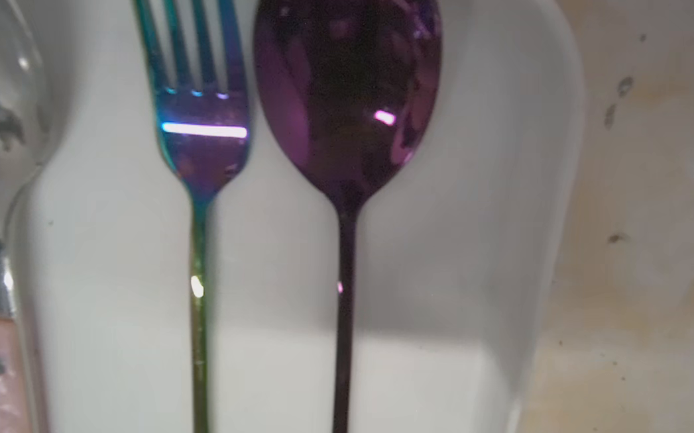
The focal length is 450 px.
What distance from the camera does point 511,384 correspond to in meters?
0.13

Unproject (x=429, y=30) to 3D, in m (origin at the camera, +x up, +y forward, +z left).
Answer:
(0.035, 0.088, -0.017)

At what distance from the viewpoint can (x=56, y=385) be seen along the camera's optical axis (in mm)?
126

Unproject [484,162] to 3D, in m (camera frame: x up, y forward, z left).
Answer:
(0.012, 0.105, -0.033)

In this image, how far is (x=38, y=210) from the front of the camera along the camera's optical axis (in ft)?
0.35

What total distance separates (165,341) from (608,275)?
0.12 meters

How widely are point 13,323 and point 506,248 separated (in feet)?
0.42

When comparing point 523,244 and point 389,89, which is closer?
point 389,89

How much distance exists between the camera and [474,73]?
0.321 ft

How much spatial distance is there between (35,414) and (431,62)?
14.1 cm

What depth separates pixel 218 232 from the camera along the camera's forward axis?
0.366 feet

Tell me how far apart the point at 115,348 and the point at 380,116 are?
0.09 m

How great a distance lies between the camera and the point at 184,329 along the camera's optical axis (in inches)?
4.75

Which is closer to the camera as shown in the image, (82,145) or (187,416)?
(82,145)

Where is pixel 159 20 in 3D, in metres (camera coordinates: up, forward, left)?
(0.039, 0.091, 0.040)

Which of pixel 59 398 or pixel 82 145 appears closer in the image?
pixel 82 145

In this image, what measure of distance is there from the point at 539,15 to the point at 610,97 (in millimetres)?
24

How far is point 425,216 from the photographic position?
4.33 inches

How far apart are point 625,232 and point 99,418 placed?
148 mm

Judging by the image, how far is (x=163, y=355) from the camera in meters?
0.12

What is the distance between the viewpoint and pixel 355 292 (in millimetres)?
118
